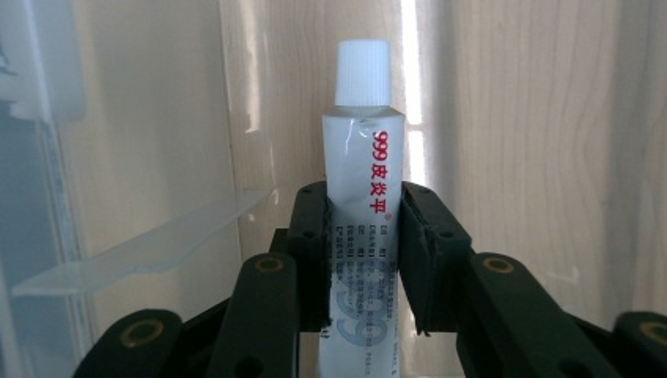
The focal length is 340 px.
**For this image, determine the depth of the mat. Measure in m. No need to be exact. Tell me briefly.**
I can't tell, because I don't see any mat.

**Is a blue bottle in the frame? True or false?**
False.

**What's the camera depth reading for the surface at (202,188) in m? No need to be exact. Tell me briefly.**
0.15 metres or so.

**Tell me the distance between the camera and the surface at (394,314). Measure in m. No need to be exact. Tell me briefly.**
Roughly 0.09 metres.

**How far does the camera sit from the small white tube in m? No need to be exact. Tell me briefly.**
0.09 metres from the camera.

